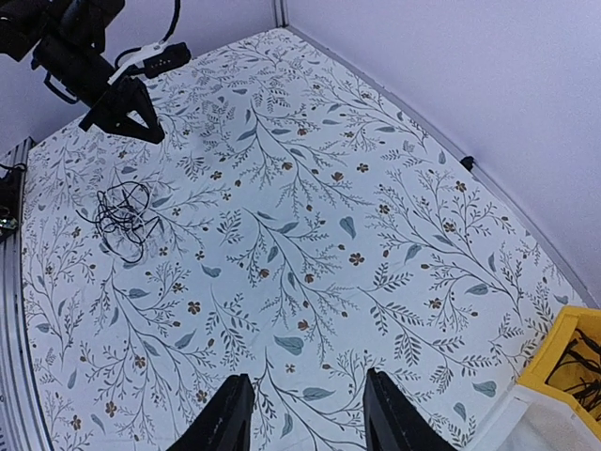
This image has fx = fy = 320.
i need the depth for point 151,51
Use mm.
about 289 mm
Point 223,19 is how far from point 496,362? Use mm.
about 878 mm
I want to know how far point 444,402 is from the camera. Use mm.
about 279 mm
